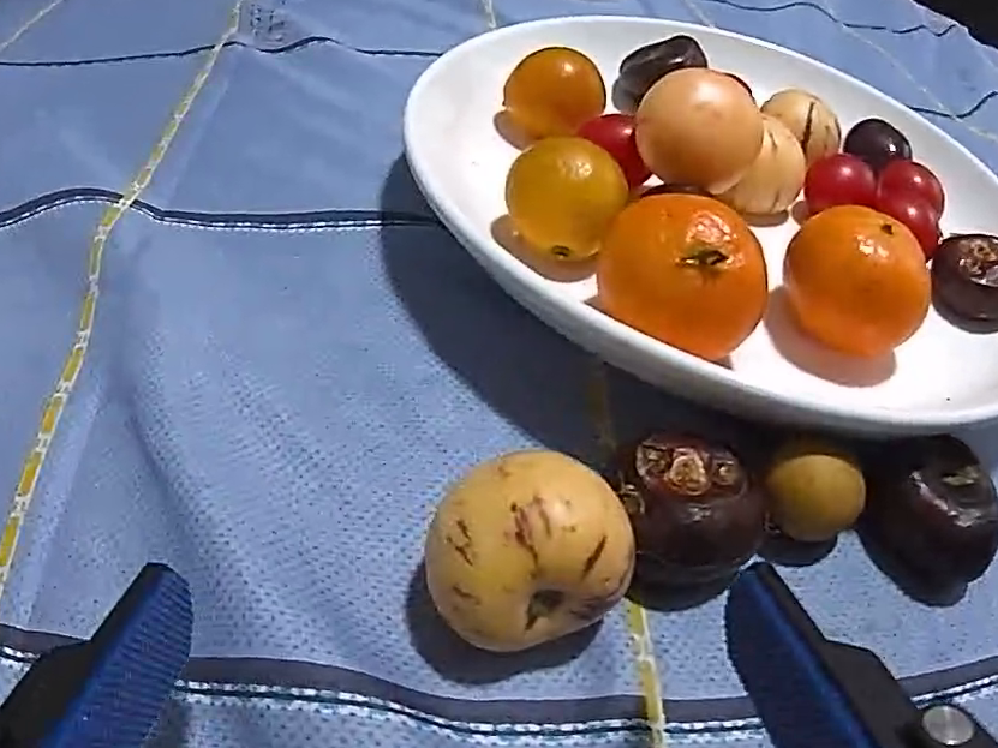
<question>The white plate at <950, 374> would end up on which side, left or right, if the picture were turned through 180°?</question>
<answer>left</answer>
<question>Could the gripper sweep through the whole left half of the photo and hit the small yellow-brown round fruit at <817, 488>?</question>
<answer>no</answer>
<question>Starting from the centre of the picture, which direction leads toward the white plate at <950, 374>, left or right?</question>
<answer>right</answer>
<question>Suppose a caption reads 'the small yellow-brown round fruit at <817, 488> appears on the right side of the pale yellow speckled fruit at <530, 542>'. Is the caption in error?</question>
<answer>no</answer>
